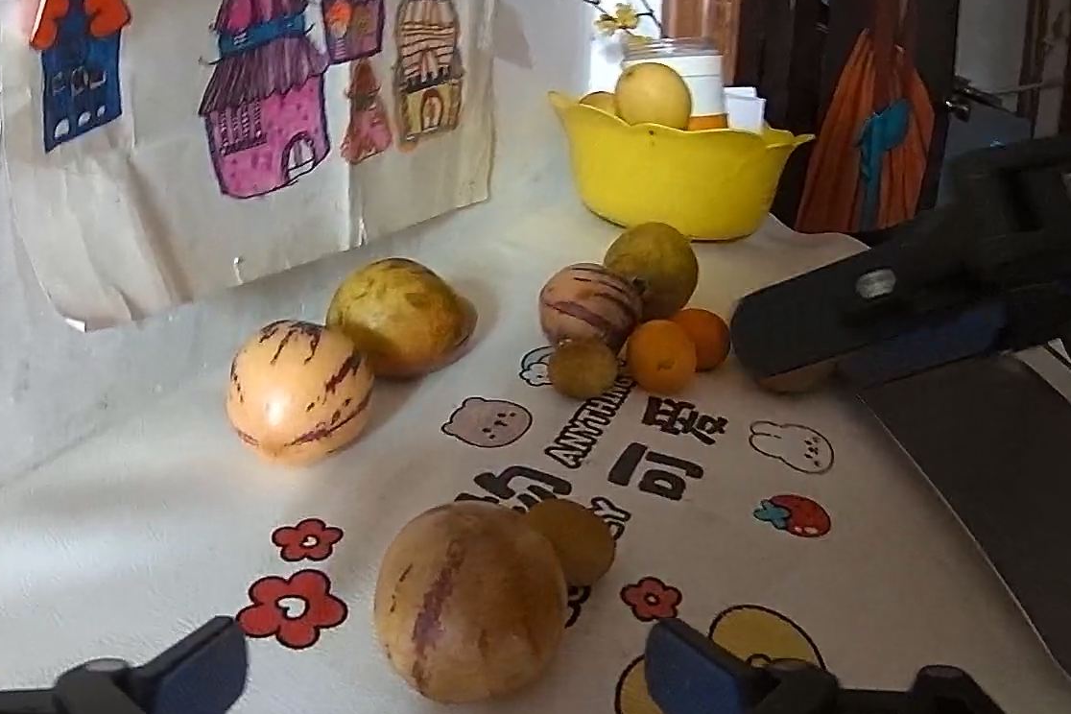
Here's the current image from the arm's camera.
Prompt: Sweeping the green fruit near (650, 265) away from the pale striped fruit near (299, 392) means moving it which way in the image, right or left?
Response: Right.

Prompt: With left and right reversed by mistake, which of the green fruit near (650, 265) or the large tan striped fruit near (465, 606) would be picked as 'the one on the left'?
Response: The green fruit.

Prompt: If a scanner read this picture from top to bottom, which of the purple-striped fruit near (588, 304) or the large tan striped fruit near (465, 606) would get scanned first?
Response: The purple-striped fruit.

Prompt: With y pointing up, when moving the mouse from the yellow-green fruit near (401, 315) to the large tan striped fruit near (465, 606), is the vertical offset negative or positive?
Response: Negative.

Prompt: A laser rangefinder at the camera fires one pulse that strikes both the large tan striped fruit near (465, 606) and the yellow-green fruit near (401, 315). Does the reflection off the large tan striped fruit near (465, 606) come back earlier?
Response: Yes.

